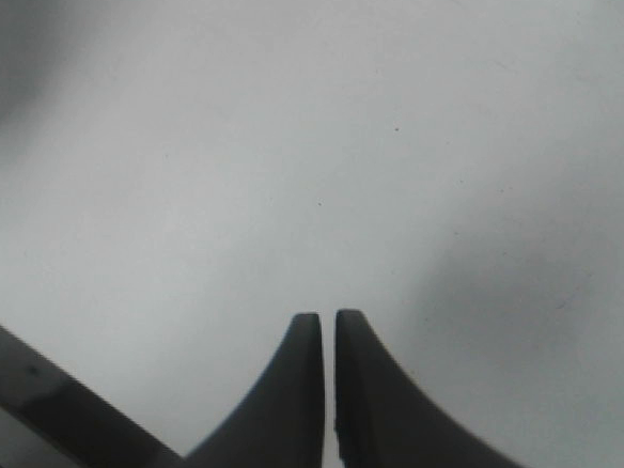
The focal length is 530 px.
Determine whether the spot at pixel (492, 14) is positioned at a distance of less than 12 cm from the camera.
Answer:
No.
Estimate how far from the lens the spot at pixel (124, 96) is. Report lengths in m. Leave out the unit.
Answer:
0.274
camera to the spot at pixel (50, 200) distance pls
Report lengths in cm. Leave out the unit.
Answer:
27.5
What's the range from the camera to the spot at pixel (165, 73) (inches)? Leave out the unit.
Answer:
10.7
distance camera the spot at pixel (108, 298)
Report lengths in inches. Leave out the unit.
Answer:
10.6
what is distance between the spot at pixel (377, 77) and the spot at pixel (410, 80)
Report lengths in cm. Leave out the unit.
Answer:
1.6
